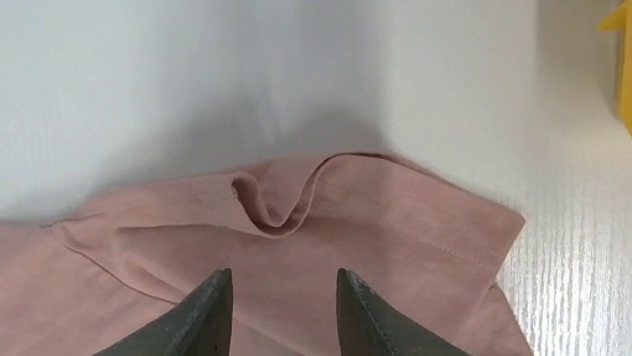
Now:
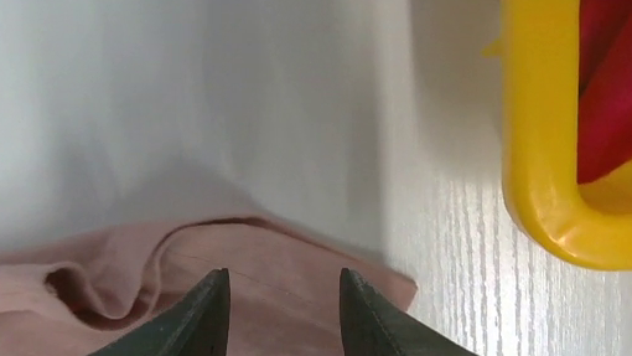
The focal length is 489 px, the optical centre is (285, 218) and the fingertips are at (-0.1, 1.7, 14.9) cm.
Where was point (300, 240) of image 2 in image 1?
[428, 176]
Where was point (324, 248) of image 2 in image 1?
[447, 184]
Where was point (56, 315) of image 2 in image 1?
[226, 222]
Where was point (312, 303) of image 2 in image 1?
[435, 228]
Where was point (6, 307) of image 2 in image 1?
[177, 219]
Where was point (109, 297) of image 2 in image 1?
[271, 211]
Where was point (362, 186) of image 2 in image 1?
[484, 135]
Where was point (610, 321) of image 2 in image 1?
out of view
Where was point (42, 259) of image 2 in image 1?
[223, 173]
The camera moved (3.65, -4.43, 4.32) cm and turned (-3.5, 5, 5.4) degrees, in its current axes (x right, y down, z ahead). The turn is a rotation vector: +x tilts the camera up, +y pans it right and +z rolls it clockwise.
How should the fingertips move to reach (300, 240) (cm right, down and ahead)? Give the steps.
In image 1: (428, 176)
Lens distortion: small
Without the rotation = (428, 176) rotated by (3.5, -5, -5.4) degrees = (378, 136)
Shift in y = 136 - 240 = -104 px
Pixels from centre = 136 - 218 = -82 px
Depth = (focal length · move down - pixels from centre · move ahead) / shift = (489 · (-4.43) - (-82) · 4.32) / (-104) = (-2166.27 - (-354.24)) / (-104) = -1812.03 / (-104) = 17.4 cm
Right of the camera = (x - centre x) · depth / focal length = (300 - 285) · 17.4 / 489 = 0.5 cm
Down from the camera = (y - centre y) · depth / focal length = (240 - 218) · 17.4 / 489 = 0.8 cm
From the fingertips = (right, down, depth) - fingertips = (0.5, 0.8, 17.4) - (-0.1, 1.7, 14.9) = (0.6, -0.9, 2.5) cm
Would the fingertips close on that exact spot? no
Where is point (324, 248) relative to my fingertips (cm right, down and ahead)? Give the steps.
In image 1: (447, 184)
Lens distortion: small
Without the rotation = (447, 184) rotated by (3.5, -5, -5.4) degrees = (397, 142)
Shift in y = 142 - 248 = -106 px
Pixels from centre = 142 - 218 = -76 px
Depth = (focal length · move down - pixels from centre · move ahead) / shift = (489 · (-4.43) - (-76) · 4.32) / (-106) = (-2166.27 - (-328.32)) / (-106) = -1837.95 / (-106) = 17.3 cm
Right of the camera = (x - centre x) · depth / focal length = (324 - 285) · 17.3 / 489 = 1.4 cm
Down from the camera = (y - centre y) · depth / focal length = (248 - 218) · 17.3 / 489 = 1.1 cm
From the fingertips = (right, down, depth) - fingertips = (1.4, 1.1, 17.3) - (-0.1, 1.7, 14.9) = (1.5, -0.6, 2.4) cm
Would the fingertips close on that exact spot? no
